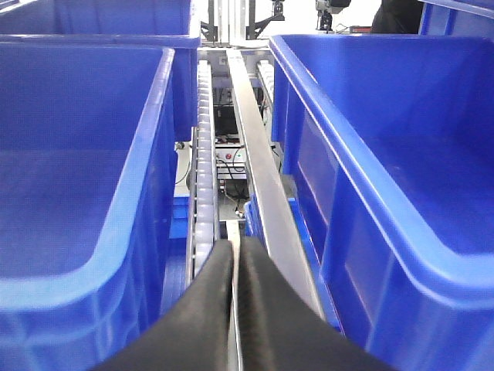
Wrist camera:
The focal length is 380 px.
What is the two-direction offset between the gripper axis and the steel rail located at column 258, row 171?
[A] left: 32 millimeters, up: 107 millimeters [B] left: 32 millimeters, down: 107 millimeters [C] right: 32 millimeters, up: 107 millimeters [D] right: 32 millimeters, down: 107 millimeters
D
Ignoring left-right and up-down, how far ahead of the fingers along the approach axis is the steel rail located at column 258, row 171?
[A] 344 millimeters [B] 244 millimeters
A
